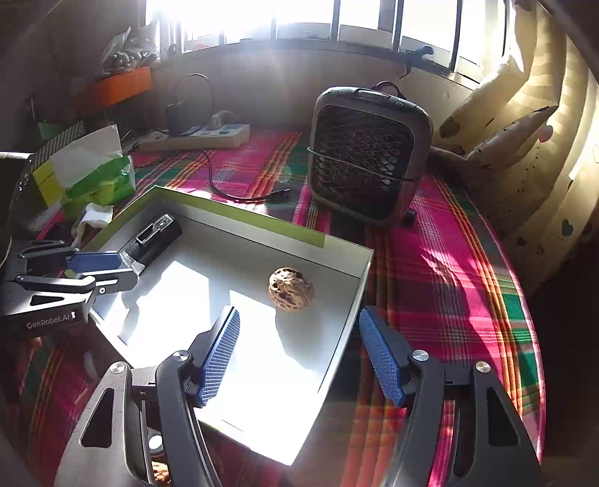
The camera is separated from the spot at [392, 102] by 15 cm.
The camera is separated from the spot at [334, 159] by 21 cm.
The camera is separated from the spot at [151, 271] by 18 cm.
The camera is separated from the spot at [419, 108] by 15 cm.
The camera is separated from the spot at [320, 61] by 38 cm.
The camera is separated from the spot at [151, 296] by 17 cm.
